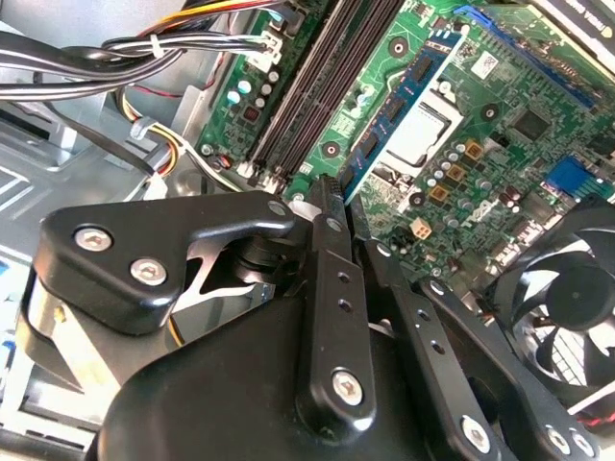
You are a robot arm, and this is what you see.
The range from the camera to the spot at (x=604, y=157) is 24.4 cm.
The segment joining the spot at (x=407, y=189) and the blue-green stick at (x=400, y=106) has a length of 12.6 cm.
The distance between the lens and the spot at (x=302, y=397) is 6.5 cm.
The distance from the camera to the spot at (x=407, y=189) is 27.3 cm.
